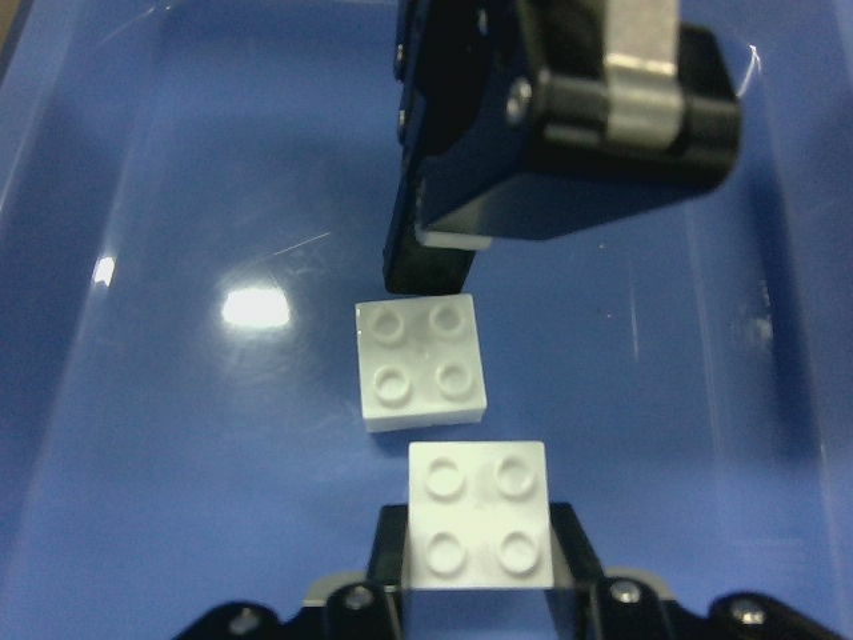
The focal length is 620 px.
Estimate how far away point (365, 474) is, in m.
0.172
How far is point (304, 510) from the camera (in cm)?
16.8
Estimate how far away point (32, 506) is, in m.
0.168
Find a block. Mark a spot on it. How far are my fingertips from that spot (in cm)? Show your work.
Where the fingertips would meet: at (474, 543), depth ≈ 16.0 cm
Block: at (419, 346), depth ≈ 16.3 cm
Forward = object depth − fingertip depth = 16.3 − 16.0 = 0.3 cm
Right of the fingertips ≈ -1.4 cm
Down from the fingertips ≈ -5.1 cm
Total distance = √(forward² + right² + down²) = √(0.3² + (-1.4)² + (-5.1)²) = 5.3 cm
